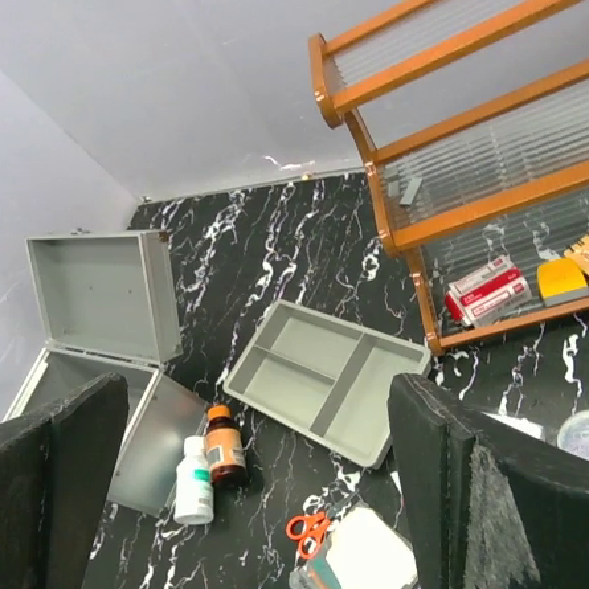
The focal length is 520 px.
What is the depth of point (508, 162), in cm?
48.5
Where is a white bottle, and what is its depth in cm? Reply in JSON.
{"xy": [195, 493], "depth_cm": 60.5}
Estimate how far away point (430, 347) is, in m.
0.557
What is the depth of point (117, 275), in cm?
68.4
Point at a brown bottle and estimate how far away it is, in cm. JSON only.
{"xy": [224, 446], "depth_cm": 61.3}
